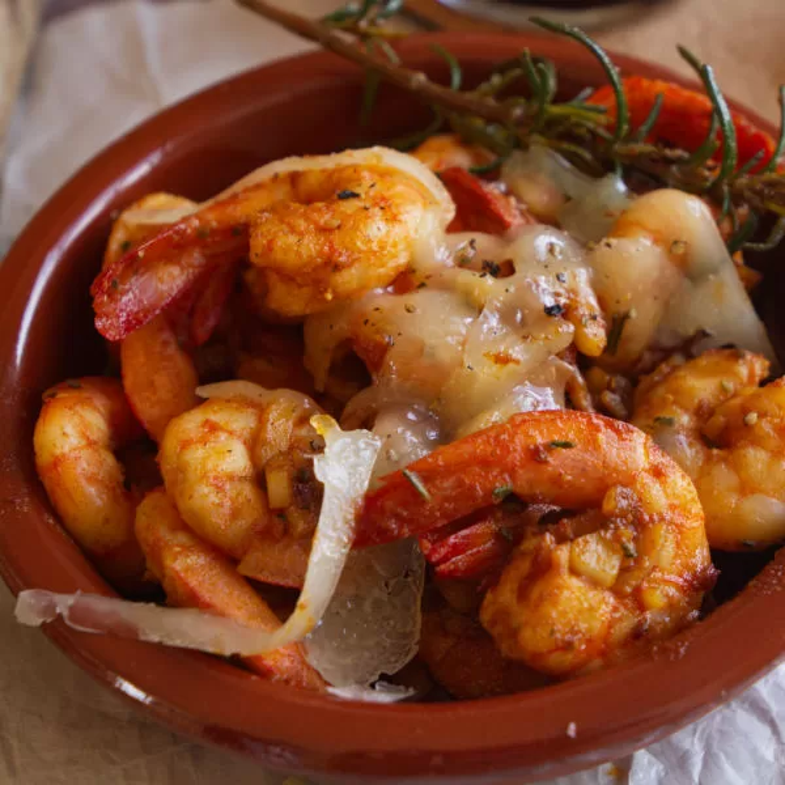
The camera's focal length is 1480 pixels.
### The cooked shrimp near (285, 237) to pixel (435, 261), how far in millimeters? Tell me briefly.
25 millimeters or so.

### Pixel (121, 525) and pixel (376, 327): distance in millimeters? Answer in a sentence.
That's roughly 49 millimeters.

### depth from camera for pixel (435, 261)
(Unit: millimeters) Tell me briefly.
Roughly 235 millimeters.

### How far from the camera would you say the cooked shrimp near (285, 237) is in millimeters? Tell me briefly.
Somewhere near 226 millimeters.

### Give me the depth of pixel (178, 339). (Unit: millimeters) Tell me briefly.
Roughly 246 millimeters from the viewpoint.

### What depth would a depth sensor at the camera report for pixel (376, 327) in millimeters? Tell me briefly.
228 millimeters or so.

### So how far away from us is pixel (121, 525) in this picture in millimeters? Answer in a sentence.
That's 227 millimeters.

